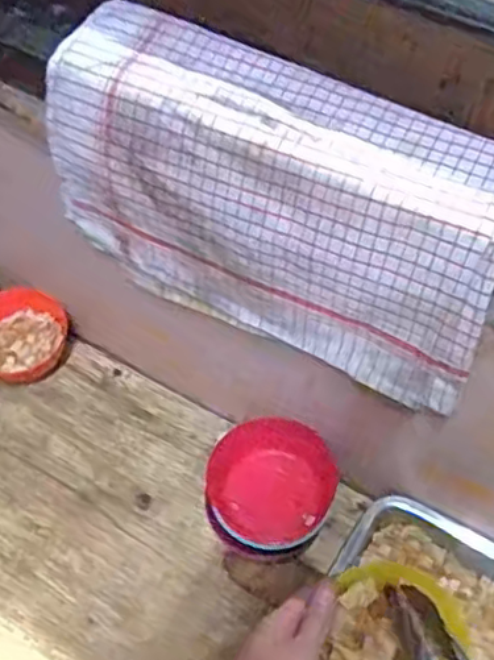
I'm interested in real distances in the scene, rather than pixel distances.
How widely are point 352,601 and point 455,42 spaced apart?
419 millimetres

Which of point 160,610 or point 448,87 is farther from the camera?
point 160,610

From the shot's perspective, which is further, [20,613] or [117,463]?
[117,463]

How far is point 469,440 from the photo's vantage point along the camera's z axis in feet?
2.011

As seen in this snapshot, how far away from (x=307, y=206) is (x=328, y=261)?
42 millimetres

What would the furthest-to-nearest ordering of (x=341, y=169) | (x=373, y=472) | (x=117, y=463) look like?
1. (x=117, y=463)
2. (x=373, y=472)
3. (x=341, y=169)

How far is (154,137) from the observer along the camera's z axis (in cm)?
56.8

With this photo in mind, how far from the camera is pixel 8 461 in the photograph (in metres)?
0.796

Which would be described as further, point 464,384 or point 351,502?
point 351,502

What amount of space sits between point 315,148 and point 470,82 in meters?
0.111

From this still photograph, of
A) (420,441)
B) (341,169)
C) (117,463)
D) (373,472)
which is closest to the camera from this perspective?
(341,169)

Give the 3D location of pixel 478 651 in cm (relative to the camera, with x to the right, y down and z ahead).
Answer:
(21.2, 29.3, 68.8)

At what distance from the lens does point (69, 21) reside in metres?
0.625

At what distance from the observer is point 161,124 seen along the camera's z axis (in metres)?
0.563

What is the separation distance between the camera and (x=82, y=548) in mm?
746

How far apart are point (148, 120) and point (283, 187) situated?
0.116 meters

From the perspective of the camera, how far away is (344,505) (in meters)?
0.766

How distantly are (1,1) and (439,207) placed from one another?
379mm

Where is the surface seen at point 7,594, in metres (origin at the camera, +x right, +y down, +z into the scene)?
(-0.228, 0.252, 0.721)

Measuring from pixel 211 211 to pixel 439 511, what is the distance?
362mm

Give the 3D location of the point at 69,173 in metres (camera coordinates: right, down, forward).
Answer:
(-0.147, -0.129, 0.643)

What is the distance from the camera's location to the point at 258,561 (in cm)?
72.9

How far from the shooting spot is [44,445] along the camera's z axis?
2.650ft
